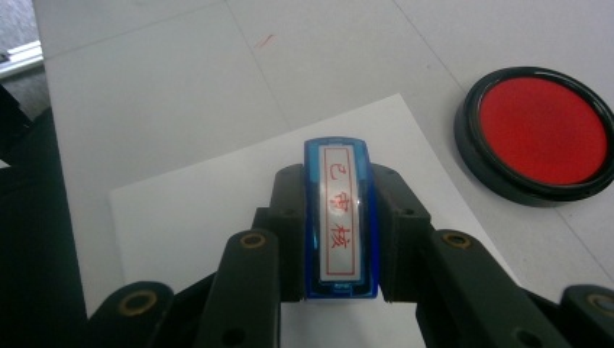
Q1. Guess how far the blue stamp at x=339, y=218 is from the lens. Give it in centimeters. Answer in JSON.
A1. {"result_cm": 8}

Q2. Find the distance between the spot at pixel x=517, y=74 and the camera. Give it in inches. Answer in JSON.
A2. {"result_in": 6}

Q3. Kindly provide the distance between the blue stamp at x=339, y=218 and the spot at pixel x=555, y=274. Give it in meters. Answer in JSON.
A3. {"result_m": 0.11}

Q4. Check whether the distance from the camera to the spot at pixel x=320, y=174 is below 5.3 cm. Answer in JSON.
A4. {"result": false}

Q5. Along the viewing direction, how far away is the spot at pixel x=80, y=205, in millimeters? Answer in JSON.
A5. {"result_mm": 143}

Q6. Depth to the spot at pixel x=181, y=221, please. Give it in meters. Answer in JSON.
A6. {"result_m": 0.14}

